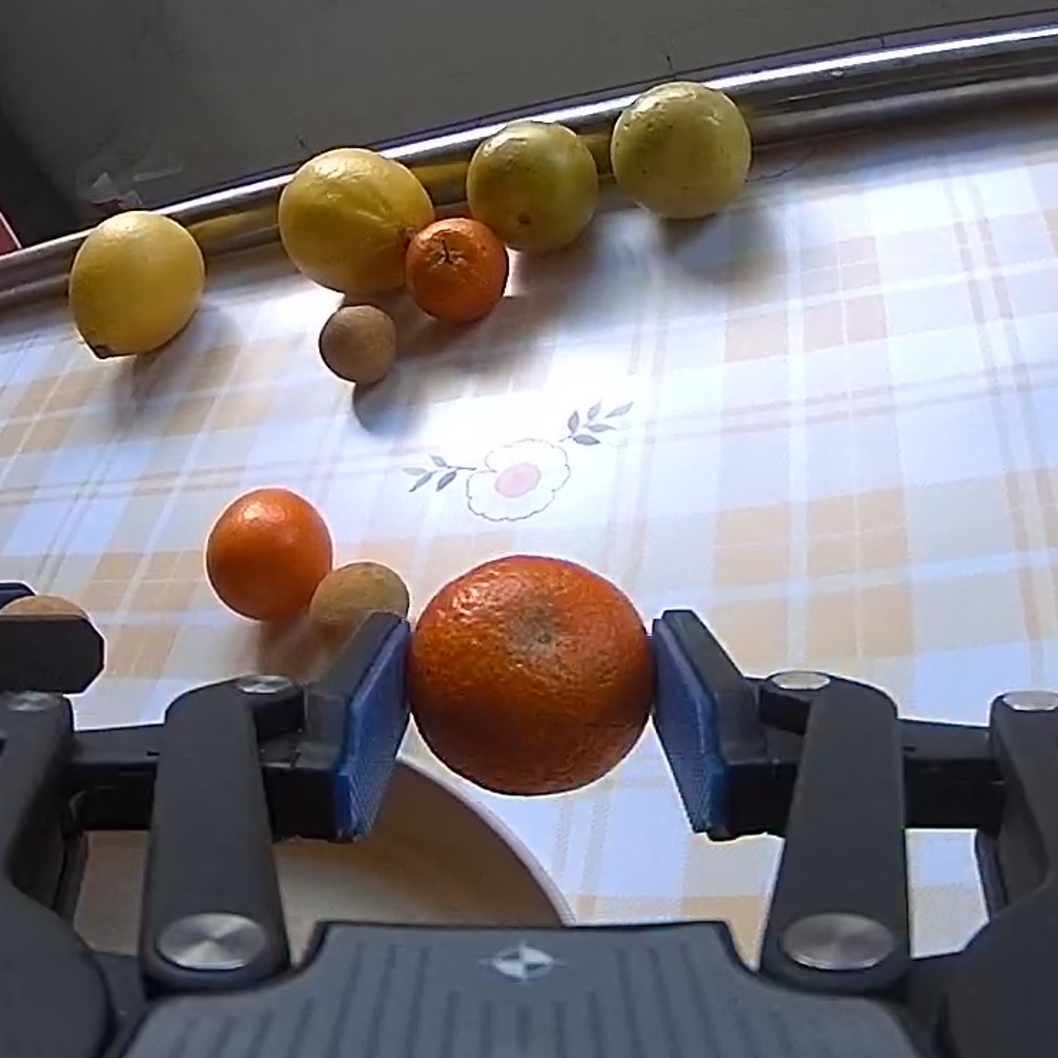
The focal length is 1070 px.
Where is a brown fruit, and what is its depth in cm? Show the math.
Pixel: (368, 581)
Endpoints: (309, 615), (403, 580)
Size in pixels = sqrt((403 - 309)**2 + (615 - 580)**2) = 100 px
Real size ~ 2.6 cm
Depth = focal length * real size / size in pixels = 1070 * 2.6 / 100 = 27.8 cm
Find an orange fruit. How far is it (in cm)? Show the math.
Pixel: (533, 683)
Endpoints: (530, 556), (530, 793)
Size in pixels = 793 - 556 = 237 px
Real size ~ 3.0 cm
Depth = focal length * real size / size in pixels = 1070 * 3.0 / 237 = 13.5 cm
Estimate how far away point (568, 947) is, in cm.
5.7
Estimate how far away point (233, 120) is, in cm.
160.4
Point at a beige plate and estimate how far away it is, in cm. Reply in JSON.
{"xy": [431, 864], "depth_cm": 21.0}
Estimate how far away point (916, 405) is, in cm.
27.1
